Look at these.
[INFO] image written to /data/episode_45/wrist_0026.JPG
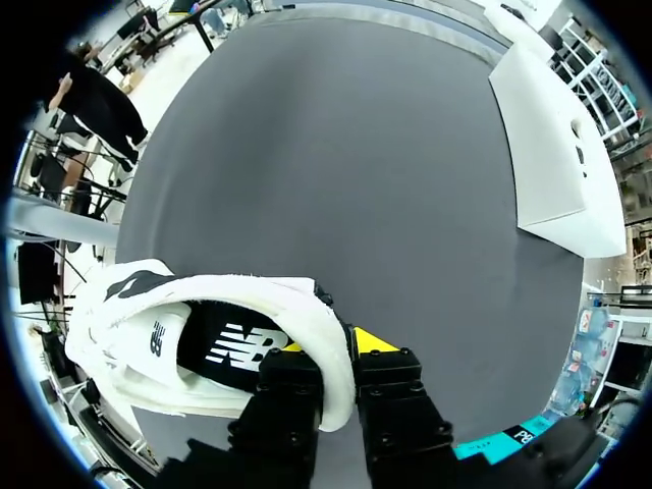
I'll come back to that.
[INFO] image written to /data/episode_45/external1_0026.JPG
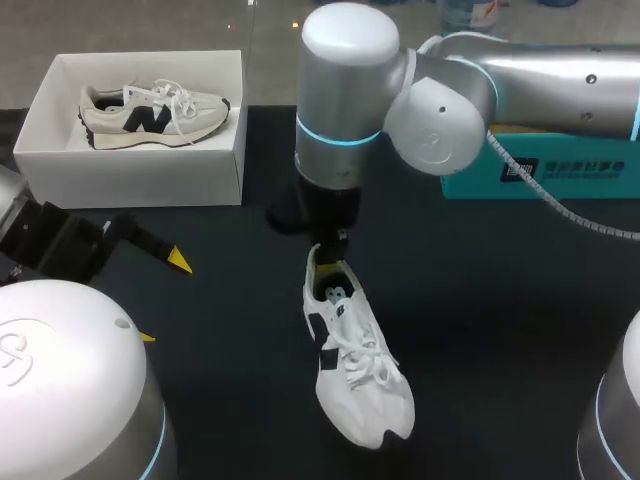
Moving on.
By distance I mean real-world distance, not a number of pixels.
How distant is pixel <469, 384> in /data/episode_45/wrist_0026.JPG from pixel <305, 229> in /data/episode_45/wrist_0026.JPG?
about 31.7 cm
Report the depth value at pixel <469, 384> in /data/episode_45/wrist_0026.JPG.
about 22.7 cm
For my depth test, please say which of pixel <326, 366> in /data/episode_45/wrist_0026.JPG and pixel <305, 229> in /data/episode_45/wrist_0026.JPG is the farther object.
pixel <305, 229> in /data/episode_45/wrist_0026.JPG
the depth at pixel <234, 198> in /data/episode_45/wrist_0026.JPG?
about 24.2 cm
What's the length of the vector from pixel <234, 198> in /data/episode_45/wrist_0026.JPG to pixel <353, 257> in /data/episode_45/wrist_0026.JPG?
about 16.8 cm
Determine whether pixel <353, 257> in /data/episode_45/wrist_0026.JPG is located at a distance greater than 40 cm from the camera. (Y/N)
N
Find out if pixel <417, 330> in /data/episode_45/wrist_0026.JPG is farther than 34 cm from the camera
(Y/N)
N
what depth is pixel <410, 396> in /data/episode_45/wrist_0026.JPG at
about 6.2 cm
